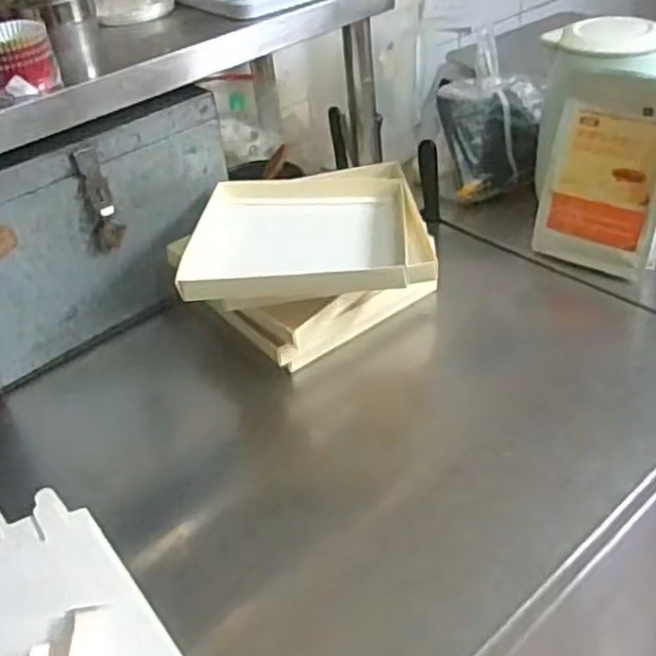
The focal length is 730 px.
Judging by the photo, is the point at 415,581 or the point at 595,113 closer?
the point at 415,581

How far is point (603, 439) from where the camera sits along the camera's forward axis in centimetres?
71.6

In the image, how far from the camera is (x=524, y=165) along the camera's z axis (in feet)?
3.43

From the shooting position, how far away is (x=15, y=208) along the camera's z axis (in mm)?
737

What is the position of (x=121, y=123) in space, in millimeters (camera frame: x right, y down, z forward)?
(-228, -225, 774)

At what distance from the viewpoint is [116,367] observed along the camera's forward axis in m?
0.91

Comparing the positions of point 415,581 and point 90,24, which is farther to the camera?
point 90,24

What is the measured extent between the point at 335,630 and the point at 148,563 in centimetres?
16.5

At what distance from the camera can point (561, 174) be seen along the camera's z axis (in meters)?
0.90

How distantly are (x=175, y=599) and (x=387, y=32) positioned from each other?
785 millimetres

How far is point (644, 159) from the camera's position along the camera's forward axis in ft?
2.77

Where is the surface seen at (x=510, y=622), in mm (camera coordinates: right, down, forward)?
(137, 223, 593)

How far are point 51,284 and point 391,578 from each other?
47.4 centimetres

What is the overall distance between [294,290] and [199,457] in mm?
320

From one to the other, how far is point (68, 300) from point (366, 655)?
49.4cm

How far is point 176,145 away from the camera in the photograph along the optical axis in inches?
32.71

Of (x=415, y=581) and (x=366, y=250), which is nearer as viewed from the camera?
(x=415, y=581)

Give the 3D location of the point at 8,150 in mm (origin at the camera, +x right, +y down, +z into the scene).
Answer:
(-319, -177, 698)

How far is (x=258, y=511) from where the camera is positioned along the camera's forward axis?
0.70 m

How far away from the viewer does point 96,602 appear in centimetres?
57.6

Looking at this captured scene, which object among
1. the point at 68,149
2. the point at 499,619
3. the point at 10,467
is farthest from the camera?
the point at 10,467

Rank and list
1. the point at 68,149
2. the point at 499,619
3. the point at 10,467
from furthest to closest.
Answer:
the point at 10,467 → the point at 68,149 → the point at 499,619

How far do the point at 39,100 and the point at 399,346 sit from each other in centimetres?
46.7
